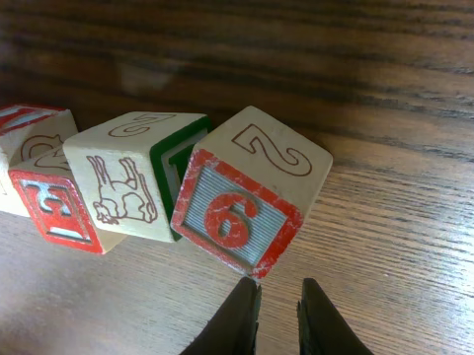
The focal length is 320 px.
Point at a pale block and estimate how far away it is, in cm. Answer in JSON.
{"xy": [43, 180], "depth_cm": 9.8}
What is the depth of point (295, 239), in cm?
11.4
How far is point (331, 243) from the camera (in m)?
0.110
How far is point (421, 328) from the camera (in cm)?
11.4
